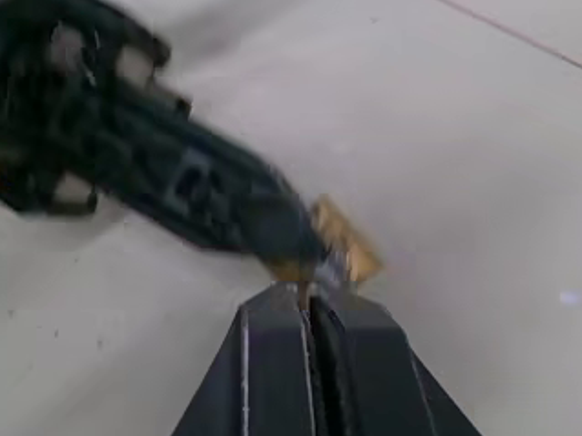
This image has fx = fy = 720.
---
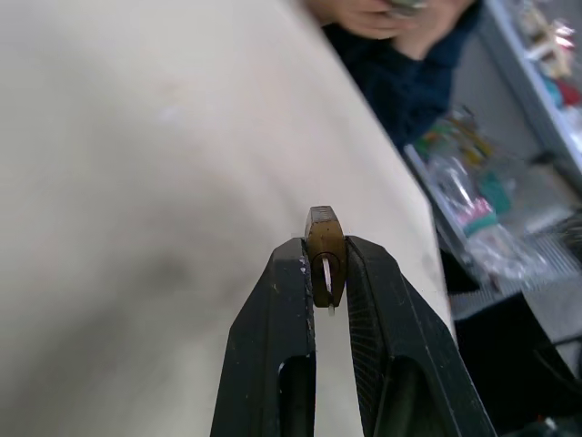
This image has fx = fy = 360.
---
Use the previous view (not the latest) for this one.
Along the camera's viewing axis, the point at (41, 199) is 20.2 cm out.
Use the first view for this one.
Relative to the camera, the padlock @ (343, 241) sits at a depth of 18.6 cm.
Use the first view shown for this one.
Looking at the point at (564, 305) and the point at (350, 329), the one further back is the point at (564, 305).
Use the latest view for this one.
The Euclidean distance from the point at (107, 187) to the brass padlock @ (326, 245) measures 6.4 cm.
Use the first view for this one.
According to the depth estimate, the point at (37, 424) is 18.4 cm from the camera.
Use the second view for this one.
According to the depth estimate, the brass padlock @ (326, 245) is 9.7 cm from the camera.
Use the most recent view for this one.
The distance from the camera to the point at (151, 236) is 10.6 cm.
